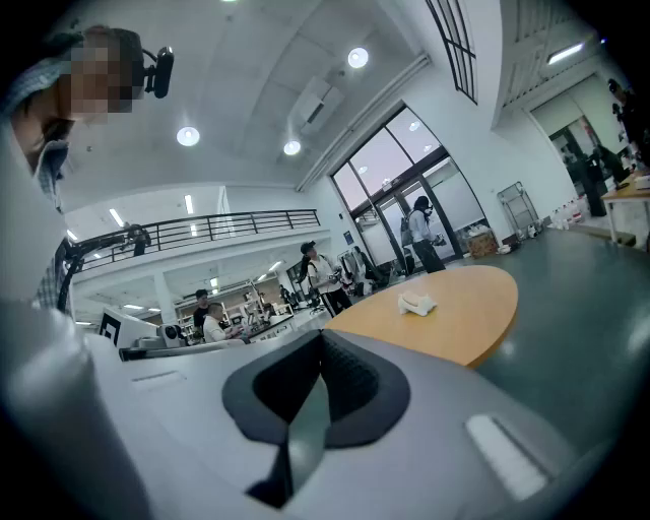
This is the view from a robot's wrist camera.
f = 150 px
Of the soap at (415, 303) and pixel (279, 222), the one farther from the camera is pixel (279, 222).
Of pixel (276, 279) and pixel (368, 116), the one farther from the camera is pixel (276, 279).
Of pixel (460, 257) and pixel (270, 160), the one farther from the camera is pixel (270, 160).
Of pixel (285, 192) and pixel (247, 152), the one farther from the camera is pixel (285, 192).
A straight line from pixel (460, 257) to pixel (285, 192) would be 5.04 meters long.
